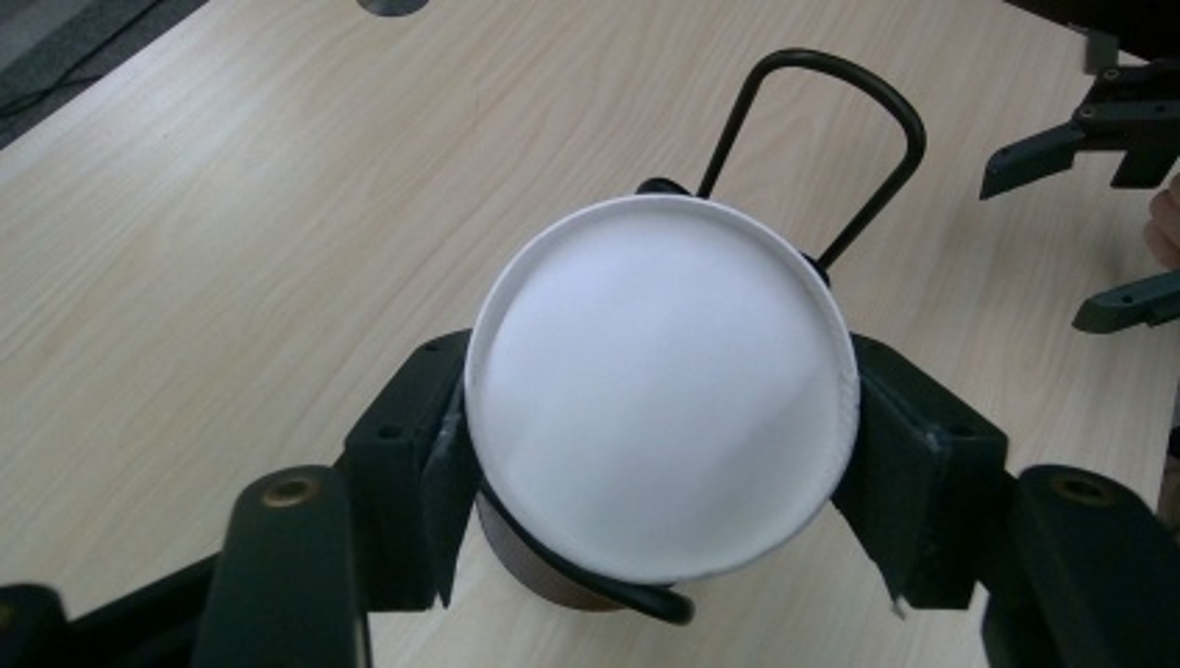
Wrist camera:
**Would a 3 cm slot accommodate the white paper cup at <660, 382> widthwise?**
No

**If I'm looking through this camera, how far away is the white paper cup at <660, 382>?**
It's 3.3 in away.

